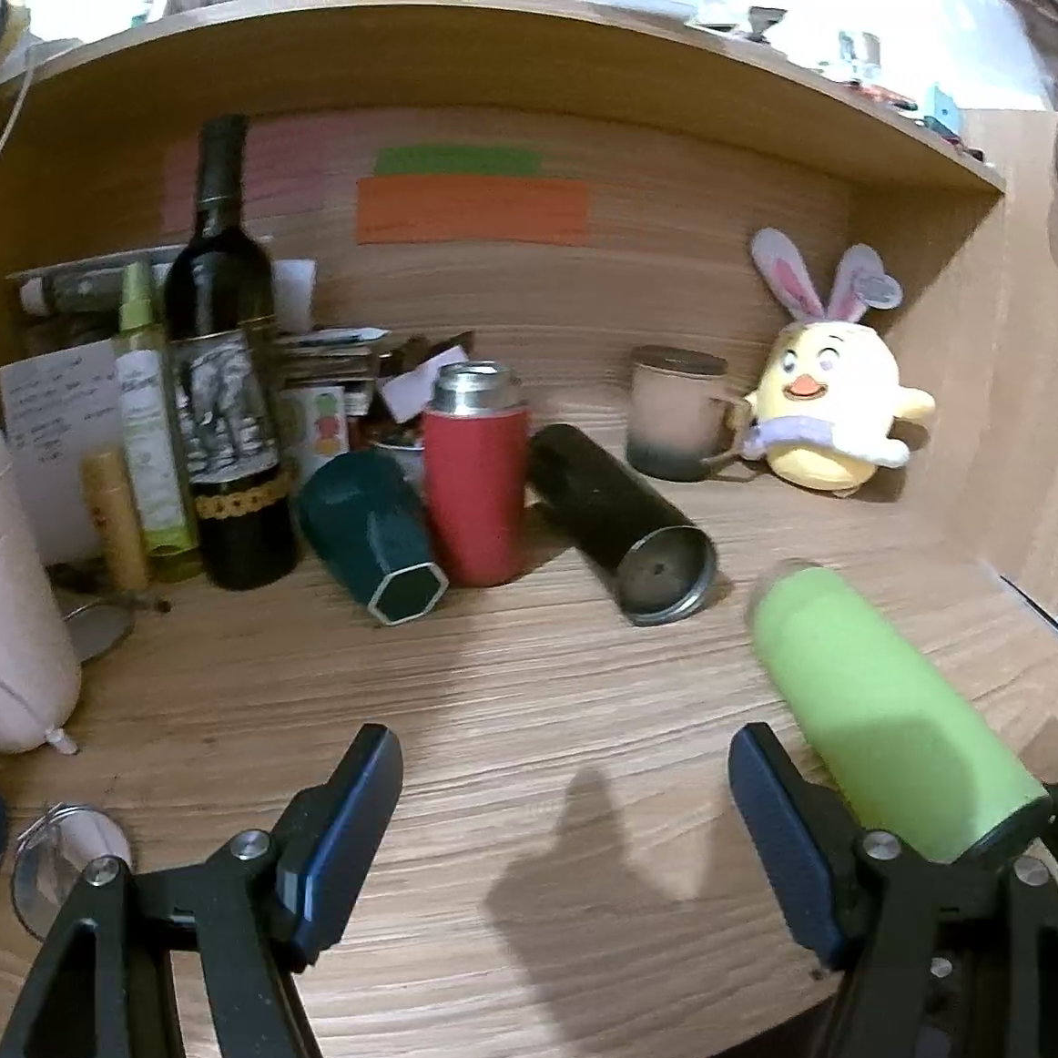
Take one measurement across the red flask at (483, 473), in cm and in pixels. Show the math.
Real span ≈ 5.5 cm
Edges: (425, 473), (523, 473)
Apparent span = 523 - 425 = 98 px
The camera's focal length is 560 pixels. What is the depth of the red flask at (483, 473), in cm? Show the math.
Distance = focal length × real span / apparent span = 560 × 5.5 / 98 = 31.4 cm
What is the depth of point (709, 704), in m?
0.262
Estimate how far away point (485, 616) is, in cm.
31.4
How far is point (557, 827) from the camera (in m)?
0.198
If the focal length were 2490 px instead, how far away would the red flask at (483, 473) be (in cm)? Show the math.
Distance = focal length × real span / apparent span = 2490 × 5.5 / 98 = 139.7 cm
